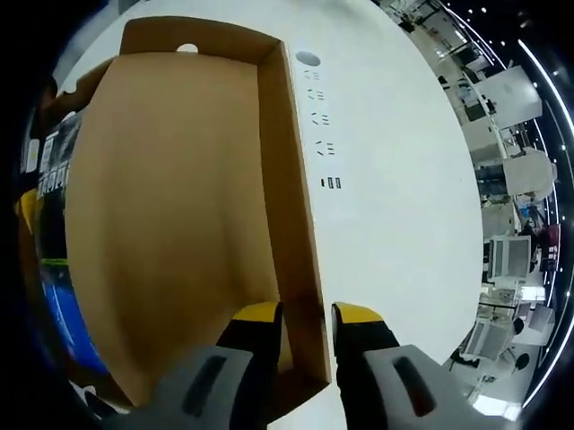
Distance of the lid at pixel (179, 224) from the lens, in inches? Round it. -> 4
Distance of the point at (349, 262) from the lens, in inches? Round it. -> 8
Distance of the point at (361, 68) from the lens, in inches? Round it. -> 10
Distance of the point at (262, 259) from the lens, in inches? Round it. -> 5
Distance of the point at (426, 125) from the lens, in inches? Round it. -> 12
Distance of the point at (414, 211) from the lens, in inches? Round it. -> 10
